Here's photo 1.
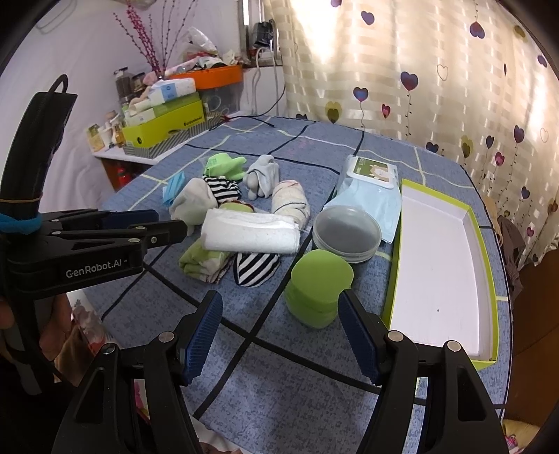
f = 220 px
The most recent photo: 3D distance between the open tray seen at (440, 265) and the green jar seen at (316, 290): 0.206 m
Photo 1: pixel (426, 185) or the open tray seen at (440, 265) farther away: pixel (426, 185)
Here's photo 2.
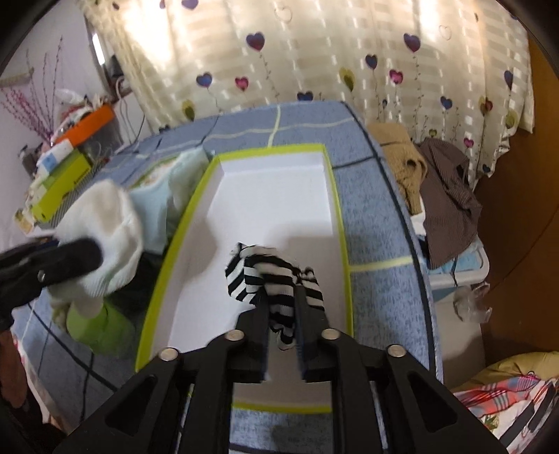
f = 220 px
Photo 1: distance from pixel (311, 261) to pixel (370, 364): 0.116 m
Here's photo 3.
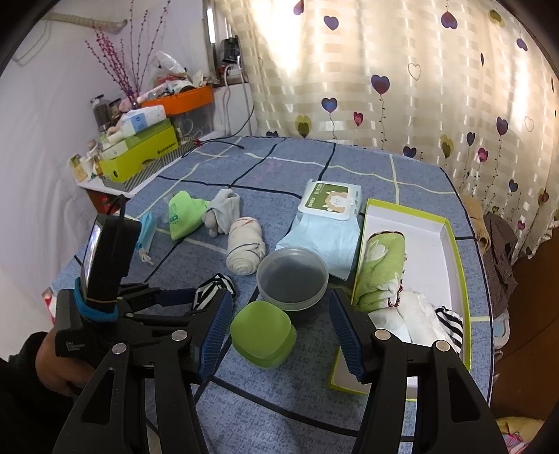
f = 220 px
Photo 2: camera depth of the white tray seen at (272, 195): 0.258 m
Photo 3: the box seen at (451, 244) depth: 0.255 m
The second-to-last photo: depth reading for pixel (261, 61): 0.468 m
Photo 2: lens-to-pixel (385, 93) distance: 0.476 m
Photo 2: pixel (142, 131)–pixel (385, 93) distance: 0.892 m
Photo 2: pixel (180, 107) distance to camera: 0.529 m
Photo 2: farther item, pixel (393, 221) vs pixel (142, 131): pixel (142, 131)
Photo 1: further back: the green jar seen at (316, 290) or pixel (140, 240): the green jar seen at (316, 290)
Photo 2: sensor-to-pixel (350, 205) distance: 0.224 m
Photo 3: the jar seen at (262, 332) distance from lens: 0.165 m
